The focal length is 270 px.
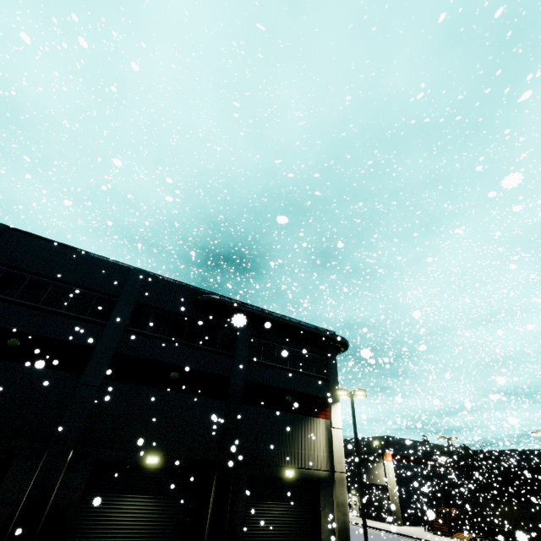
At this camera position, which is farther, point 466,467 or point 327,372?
point 466,467

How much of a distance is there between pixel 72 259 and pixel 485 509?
55.4 m

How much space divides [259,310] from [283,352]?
1628 cm

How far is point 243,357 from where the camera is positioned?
1861 cm

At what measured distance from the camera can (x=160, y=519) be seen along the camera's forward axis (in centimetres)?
1301

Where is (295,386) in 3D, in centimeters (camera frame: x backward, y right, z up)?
(-1966, 181, -845)

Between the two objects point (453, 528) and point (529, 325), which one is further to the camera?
point (453, 528)

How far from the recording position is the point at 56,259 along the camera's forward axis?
53.5 ft

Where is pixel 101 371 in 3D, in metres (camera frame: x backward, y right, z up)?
(-14.39, -9.02, -5.37)

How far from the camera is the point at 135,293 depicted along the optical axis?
56.9ft

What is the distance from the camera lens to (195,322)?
730 inches

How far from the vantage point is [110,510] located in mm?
12375

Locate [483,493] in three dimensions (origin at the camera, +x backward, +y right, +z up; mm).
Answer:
(-40094, 31636, -33015)

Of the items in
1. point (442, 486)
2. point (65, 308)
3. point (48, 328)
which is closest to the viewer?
point (48, 328)

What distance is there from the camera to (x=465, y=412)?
10.9 m

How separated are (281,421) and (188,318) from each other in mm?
9239

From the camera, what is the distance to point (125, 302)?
1677 cm

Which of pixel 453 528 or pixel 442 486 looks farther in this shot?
pixel 442 486

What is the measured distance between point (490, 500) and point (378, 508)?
15390 mm

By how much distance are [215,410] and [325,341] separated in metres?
9.90

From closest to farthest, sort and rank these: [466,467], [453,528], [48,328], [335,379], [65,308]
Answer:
[48,328], [65,308], [335,379], [453,528], [466,467]

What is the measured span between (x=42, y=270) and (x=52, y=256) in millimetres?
1027

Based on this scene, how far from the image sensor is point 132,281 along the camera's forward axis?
17.6 m
